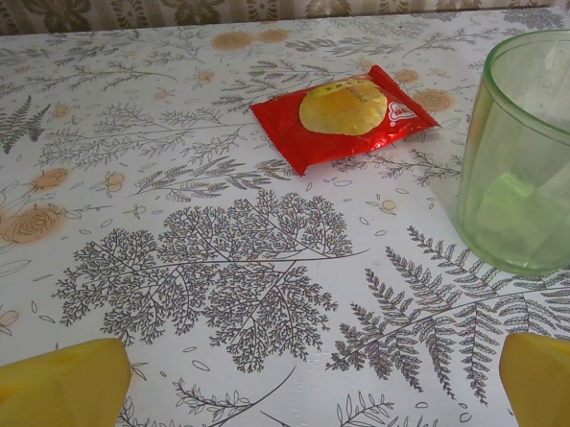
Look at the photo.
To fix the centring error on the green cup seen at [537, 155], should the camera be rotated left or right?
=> right
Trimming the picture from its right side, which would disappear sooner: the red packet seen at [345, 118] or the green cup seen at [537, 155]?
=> the green cup
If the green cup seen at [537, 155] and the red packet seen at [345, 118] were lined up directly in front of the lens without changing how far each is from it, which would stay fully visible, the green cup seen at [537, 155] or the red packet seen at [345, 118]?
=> the green cup
